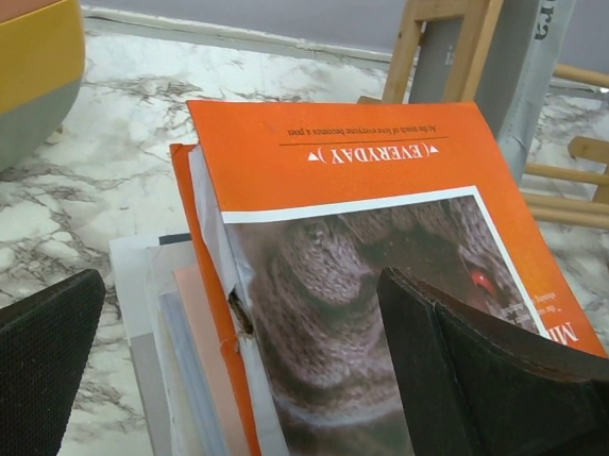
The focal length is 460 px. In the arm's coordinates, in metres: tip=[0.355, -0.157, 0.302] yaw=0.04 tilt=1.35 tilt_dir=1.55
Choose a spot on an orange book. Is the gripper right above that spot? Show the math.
Orange book: pixel (343, 190)
Where the gripper would land: (229, 293)
Offset right in the picture ~ 0.050 m
Offset up in the picture ~ 0.050 m
Picture right, in the arm's axes = (cos(yaw), sin(yaw)) = (cos(0.04), sin(0.04)) = (0.999, 0.040)
Picture up, in the arm's axes = (-sin(yaw), cos(yaw)) = (-0.040, 0.999)
Move = offset right * picture right + offset up * picture up = 0.050 * (0.999, 0.040) + 0.050 * (-0.040, 0.999) = (0.048, 0.052) m
New position = tip + move = (0.355, -0.157) + (0.048, 0.052) = (0.403, -0.105) m
Length of the move = sqrt(0.048**2 + 0.052**2) = 0.071 m
Lined up (within 0.02 m)? 0.071 >= 0.02, so no
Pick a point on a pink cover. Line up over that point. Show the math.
Pink cover: pixel (187, 275)
Where the gripper would land: (229, 293)
Offset right in the picture ~ -0.011 m
Offset up in the picture ~ 0.014 m
Picture right, in the arm's axes = (cos(yaw), sin(yaw)) = (cos(0.04), sin(0.04)) = (0.999, 0.040)
Picture up, in the arm's axes = (-sin(yaw), cos(yaw)) = (-0.040, 0.999)
Move = offset right * picture right + offset up * picture up = -0.011 * (0.999, 0.040) + 0.014 * (-0.040, 0.999) = (-0.012, 0.014) m
New position = tip + move = (0.355, -0.157) + (-0.012, 0.014) = (0.343, -0.143) m
Length of the move = sqrt((-0.012)**2 + 0.014**2) = 0.018 m
Lined up before the move (within 0.02 m)? 0.018 < 0.02, so yes
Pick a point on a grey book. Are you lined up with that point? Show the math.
Grey book: pixel (512, 113)
Where the gripper would land: (229, 293)
Offset right in the picture ~ 0.247 m
Offset up in the picture ~ 0.195 m
Picture right, in the arm's axes = (cos(yaw), sin(yaw)) = (cos(0.04), sin(0.04)) = (0.999, 0.040)
Picture up, in the arm's axes = (-sin(yaw), cos(yaw)) = (-0.040, 0.999)
Move = offset right * picture right + offset up * picture up = 0.247 * (0.999, 0.040) + 0.195 * (-0.040, 0.999) = (0.239, 0.205) m
New position = tip + move = (0.355, -0.157) + (0.239, 0.205) = (0.594, 0.048) m
Length of the move = sqrt(0.239**2 + 0.205**2) = 0.315 m
Lined up (within 0.02 m)? 0.315 >= 0.02, so no
